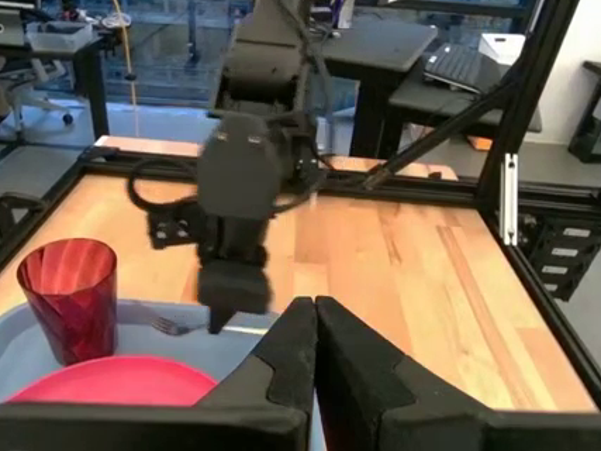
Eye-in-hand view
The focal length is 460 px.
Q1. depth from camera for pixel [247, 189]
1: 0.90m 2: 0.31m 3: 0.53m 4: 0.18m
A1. 2

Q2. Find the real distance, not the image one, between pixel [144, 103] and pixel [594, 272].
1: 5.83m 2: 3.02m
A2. 2

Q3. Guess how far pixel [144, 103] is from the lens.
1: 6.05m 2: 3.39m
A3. 2

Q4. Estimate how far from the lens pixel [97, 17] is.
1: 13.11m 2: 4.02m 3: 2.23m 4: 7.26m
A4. 3

